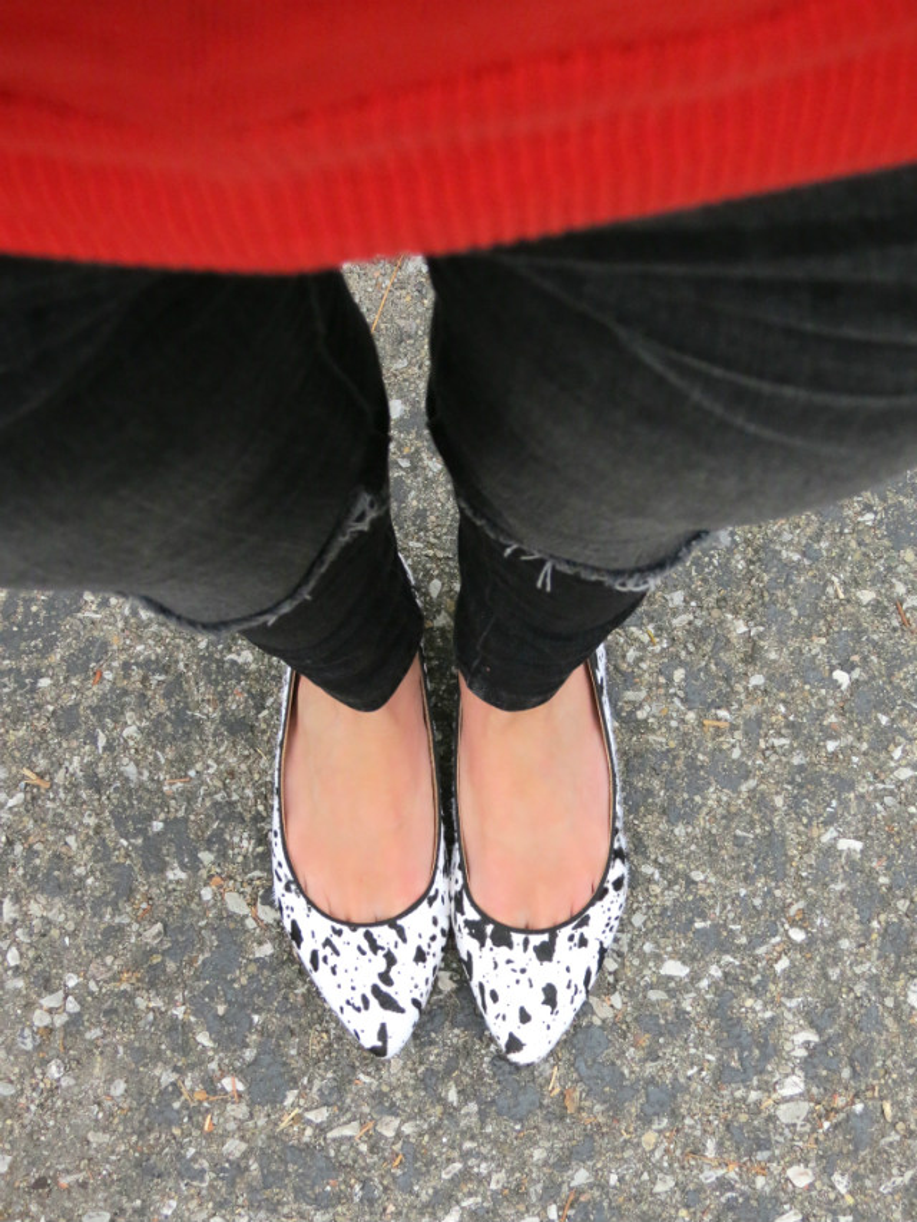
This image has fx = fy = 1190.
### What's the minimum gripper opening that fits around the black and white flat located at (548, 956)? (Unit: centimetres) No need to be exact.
8

